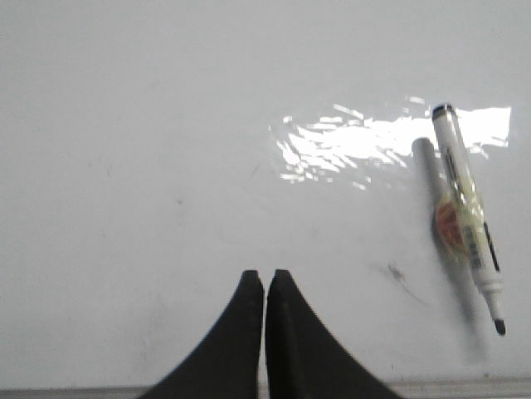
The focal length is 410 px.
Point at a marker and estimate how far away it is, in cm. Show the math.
Position in the image: (474, 233)
Endpoints: (440, 106), (502, 335)
Apparent span = √((502 − 440)² + (335 − 106)²) = 237 px
Actual span ≈ 14.1 cm
Distance from the camera = focal length × actual span / apparent span = 410 × 14.1 / 237 = 24.4 cm
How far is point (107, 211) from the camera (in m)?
0.266
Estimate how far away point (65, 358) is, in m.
0.234
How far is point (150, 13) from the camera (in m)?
0.327
